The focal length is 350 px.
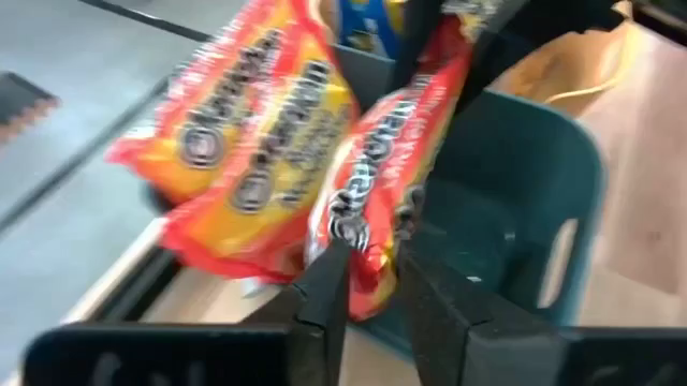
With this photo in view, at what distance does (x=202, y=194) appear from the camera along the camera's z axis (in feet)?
0.496

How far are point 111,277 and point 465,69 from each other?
234mm

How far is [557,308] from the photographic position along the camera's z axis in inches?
5.28

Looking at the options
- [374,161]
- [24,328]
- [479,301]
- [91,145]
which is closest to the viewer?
[479,301]

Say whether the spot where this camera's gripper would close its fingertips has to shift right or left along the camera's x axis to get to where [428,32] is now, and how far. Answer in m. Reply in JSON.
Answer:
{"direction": "right", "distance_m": 0.022}

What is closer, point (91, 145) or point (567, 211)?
point (567, 211)

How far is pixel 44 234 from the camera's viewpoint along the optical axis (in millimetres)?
1244

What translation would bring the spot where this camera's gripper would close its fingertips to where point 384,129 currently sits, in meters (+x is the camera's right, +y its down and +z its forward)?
(0.004, -0.043, 0.015)

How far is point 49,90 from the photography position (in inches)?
67.18

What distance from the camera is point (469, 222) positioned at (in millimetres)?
230

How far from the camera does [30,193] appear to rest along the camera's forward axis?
1.352 meters

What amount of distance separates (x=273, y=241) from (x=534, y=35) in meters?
0.129

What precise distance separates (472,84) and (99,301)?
0.236 m

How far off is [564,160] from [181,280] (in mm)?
238

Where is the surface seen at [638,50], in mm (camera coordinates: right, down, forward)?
(270, -135, 318)

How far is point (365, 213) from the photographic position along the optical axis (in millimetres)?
107

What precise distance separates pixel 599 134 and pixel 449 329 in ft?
0.926

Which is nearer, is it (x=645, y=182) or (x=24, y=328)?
(x=645, y=182)

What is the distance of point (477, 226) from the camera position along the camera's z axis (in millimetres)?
228

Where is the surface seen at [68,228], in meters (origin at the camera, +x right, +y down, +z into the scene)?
(-1.010, 0.118, 1.250)

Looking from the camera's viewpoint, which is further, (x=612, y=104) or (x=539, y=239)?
(x=612, y=104)

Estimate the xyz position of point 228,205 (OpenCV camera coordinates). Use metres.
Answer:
(-0.047, 0.004, 0.139)

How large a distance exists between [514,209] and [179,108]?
0.201 metres

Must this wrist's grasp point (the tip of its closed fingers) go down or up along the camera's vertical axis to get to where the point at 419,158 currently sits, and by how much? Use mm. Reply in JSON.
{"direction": "up", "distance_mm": 32}

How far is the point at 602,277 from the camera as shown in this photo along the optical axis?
0.689 feet

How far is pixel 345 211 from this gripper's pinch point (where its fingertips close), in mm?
18

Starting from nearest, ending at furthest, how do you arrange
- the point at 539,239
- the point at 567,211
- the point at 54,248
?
the point at 567,211 < the point at 539,239 < the point at 54,248
